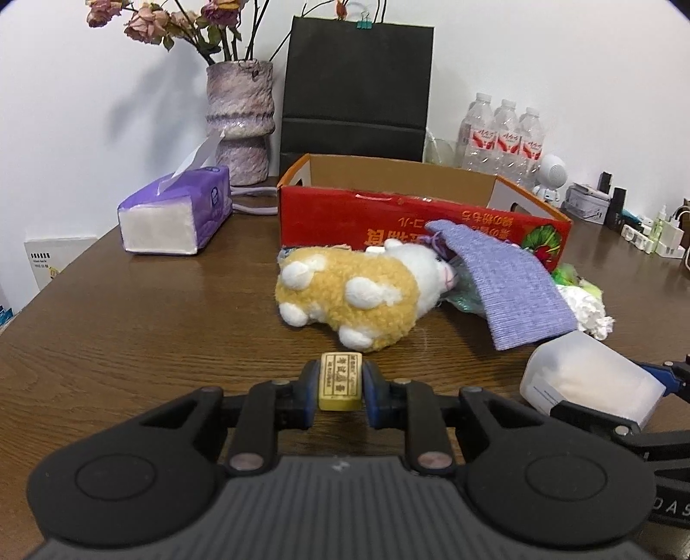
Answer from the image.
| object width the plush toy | 0.065 m |
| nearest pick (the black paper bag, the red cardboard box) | the red cardboard box |
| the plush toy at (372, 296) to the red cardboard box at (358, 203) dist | 0.140 m |
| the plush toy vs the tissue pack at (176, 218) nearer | the plush toy |
